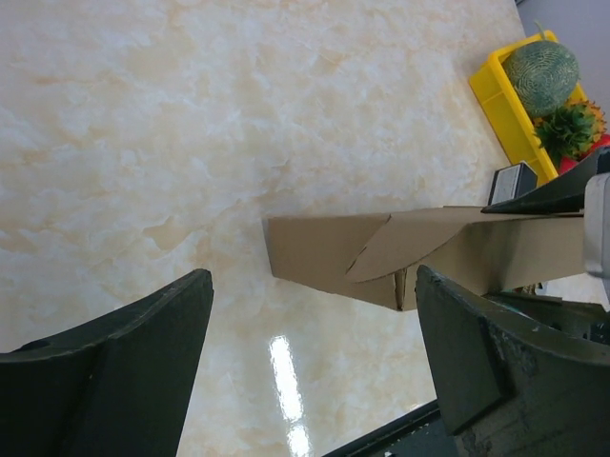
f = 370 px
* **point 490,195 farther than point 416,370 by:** 145 mm
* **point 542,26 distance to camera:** 821 mm
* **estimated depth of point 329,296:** 415 mm
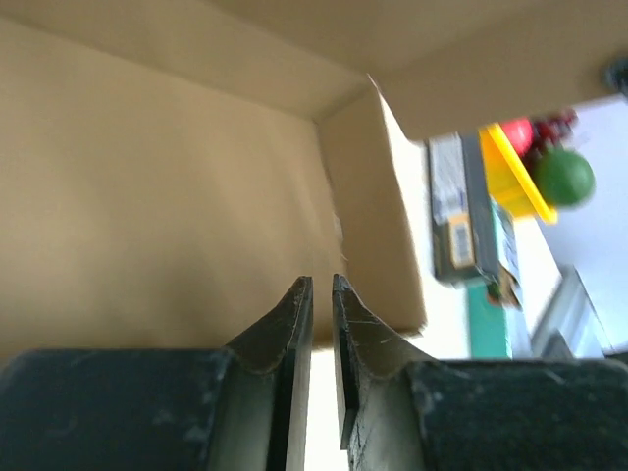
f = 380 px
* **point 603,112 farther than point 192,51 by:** 371 mm
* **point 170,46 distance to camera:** 226 mm
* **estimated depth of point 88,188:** 198 mm
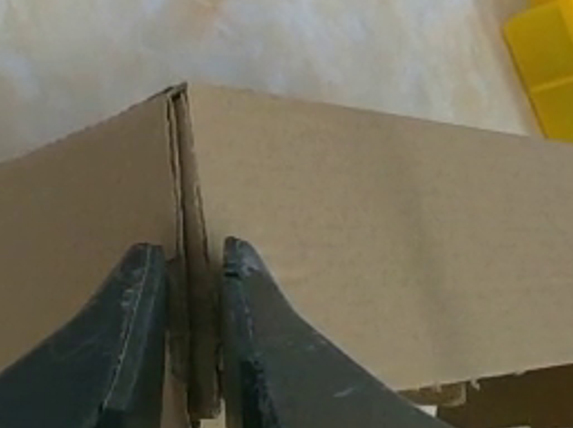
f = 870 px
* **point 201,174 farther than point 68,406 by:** 70 mm
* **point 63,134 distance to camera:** 349 mm
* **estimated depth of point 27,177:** 183 mm
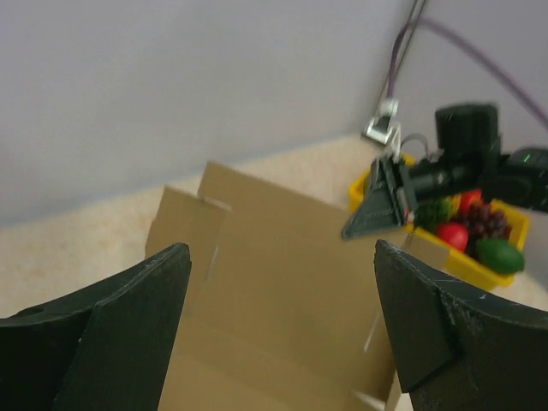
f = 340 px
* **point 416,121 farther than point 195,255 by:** 441 mm
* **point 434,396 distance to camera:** 89 mm
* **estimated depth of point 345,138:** 1027 mm
